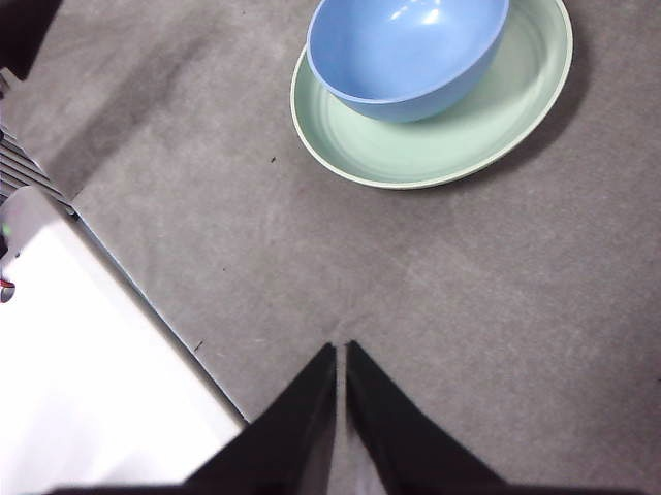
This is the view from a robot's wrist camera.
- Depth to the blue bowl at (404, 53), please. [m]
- approx. 0.360 meters
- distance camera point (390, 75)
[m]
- approx. 0.355 meters
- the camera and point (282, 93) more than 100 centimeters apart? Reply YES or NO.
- NO
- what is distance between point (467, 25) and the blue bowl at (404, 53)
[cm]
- approx. 4.9 centimeters
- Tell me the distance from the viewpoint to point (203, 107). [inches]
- approx. 16.8 inches
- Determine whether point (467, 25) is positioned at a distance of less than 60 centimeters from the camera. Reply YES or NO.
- YES
